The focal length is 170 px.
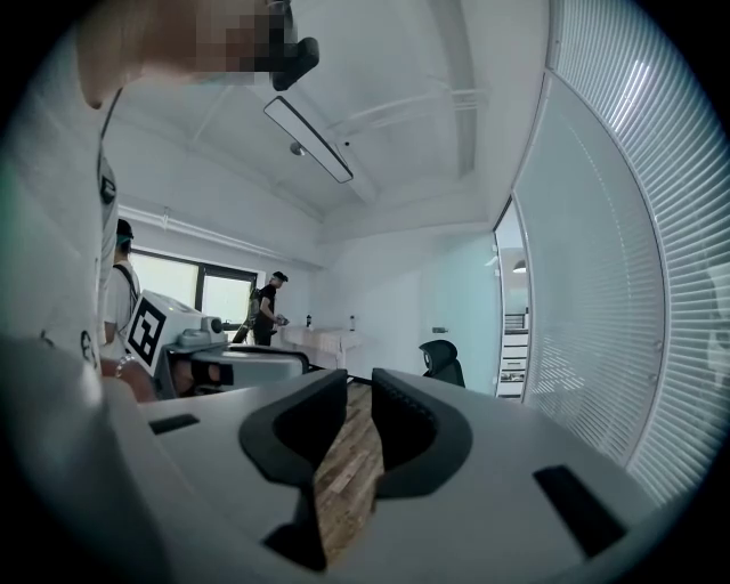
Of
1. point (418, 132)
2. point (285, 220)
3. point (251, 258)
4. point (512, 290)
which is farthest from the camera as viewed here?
point (285, 220)

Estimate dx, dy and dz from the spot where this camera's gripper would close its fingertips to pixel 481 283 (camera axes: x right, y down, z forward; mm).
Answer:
(1575, -117, 1956)

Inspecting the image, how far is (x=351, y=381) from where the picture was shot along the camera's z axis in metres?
2.769

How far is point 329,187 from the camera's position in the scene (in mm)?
2798

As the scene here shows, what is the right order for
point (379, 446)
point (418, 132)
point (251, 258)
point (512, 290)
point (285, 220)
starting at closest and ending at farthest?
point (379, 446) → point (418, 132) → point (512, 290) → point (251, 258) → point (285, 220)

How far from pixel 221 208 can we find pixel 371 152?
2234 millimetres

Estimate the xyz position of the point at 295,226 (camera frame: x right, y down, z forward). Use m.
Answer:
(-1.308, -1.166, 3.020)

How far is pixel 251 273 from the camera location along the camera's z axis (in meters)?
2.608

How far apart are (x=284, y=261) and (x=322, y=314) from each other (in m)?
1.186

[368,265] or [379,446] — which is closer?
[379,446]

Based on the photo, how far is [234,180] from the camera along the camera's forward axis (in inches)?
74.28

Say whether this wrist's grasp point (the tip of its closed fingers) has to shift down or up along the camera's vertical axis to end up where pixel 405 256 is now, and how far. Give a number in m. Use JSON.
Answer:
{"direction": "up", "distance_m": 0.549}

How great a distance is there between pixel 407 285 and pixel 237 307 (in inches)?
107.13

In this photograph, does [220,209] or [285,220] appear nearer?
[220,209]

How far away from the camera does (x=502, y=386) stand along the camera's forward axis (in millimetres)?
1921

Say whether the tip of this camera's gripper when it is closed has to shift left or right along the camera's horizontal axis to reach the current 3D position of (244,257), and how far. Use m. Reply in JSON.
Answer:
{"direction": "left", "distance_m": 1.804}

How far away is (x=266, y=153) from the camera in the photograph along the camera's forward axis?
6.136ft

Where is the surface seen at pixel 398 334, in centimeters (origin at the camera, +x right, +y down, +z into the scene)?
(50.2, 70.4, 252.2)

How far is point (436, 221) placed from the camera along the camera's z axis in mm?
2464

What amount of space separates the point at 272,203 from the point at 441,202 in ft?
9.128

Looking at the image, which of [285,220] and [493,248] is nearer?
[493,248]

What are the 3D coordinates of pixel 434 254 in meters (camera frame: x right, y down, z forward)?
(1.002, -0.486, 2.394)

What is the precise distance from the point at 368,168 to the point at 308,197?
1305 millimetres

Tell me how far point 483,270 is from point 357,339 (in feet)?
6.928

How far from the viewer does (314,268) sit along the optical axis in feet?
10.927

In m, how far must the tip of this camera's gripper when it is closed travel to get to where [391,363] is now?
2.692

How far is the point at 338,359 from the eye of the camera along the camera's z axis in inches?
102.07
